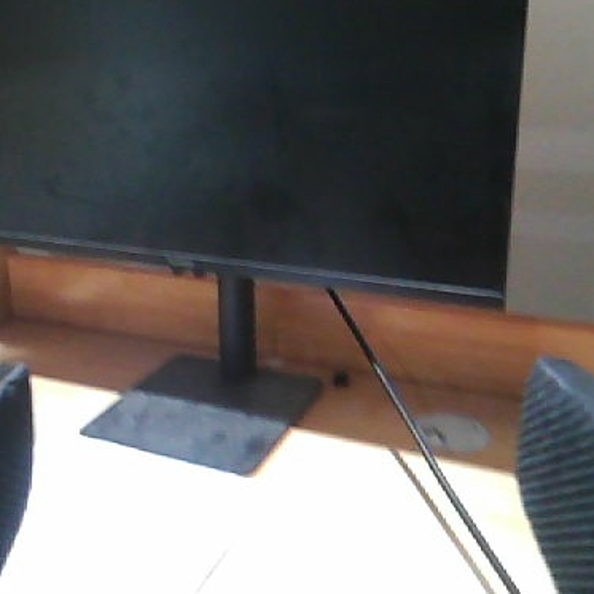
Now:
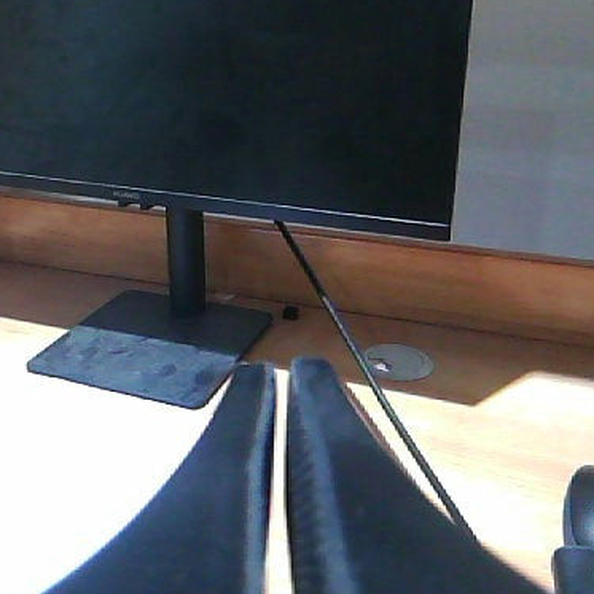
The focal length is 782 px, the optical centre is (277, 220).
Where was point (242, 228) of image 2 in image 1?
[293, 295]
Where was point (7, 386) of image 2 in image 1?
[63, 449]
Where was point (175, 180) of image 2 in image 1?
[228, 249]
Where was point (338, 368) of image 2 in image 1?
[391, 438]
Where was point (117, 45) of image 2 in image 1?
[173, 118]
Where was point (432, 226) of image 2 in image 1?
[486, 297]
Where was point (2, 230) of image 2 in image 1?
[58, 294]
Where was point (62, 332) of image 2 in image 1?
[115, 397]
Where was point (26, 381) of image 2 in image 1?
[81, 445]
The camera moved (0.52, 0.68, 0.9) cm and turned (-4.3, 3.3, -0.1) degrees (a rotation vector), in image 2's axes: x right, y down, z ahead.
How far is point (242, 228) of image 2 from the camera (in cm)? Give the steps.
Match in image 1: (293, 295)
Lens distortion: small
With the camera's turn undone = (293, 295) rotated by (4.3, -3.3, 0.1) degrees = (248, 236)
Shift in y = 236 − 228 = 8 px, too small to triangulate
Depth by eye ≈ 82.5 cm
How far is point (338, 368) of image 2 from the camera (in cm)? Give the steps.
Match in image 1: (391, 438)
Lens distortion: small
With the camera's turn undone = (391, 438) rotated by (4.3, -3.3, 0.1) degrees = (343, 375)
Shift in y = 375 − 368 = 7 px, too small to triangulate
Depth by eye ≈ 70.6 cm
